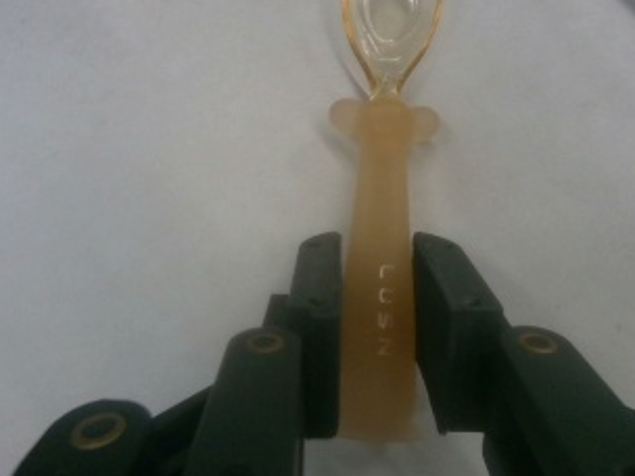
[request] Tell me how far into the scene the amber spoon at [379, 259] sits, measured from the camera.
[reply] Maybe 8.6 centimetres.
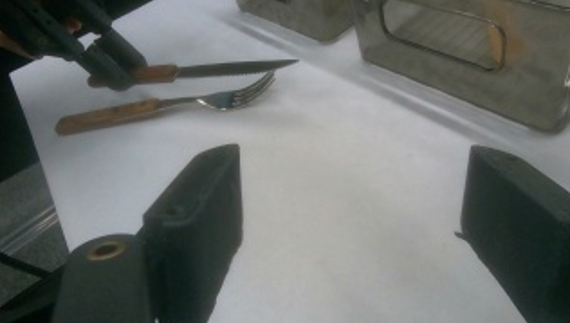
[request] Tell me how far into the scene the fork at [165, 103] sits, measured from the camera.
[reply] Maybe 32.4 centimetres.
